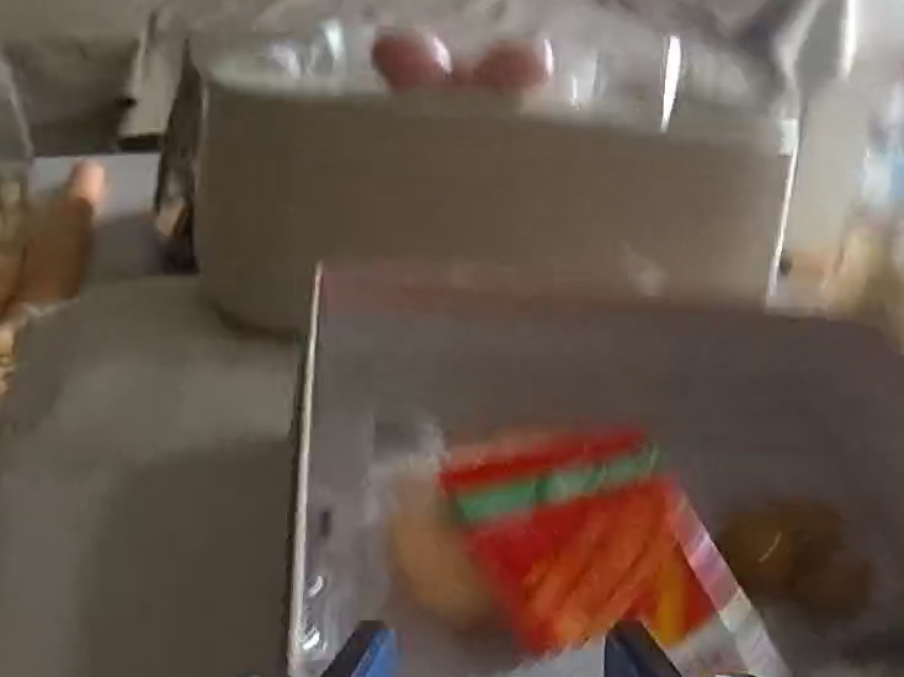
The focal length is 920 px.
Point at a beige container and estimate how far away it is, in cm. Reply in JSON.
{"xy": [304, 181], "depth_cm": 31.8}
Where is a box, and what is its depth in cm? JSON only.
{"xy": [755, 403], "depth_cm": 30.5}
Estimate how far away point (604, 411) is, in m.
0.296
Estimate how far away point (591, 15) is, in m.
1.466
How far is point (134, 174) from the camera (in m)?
0.819
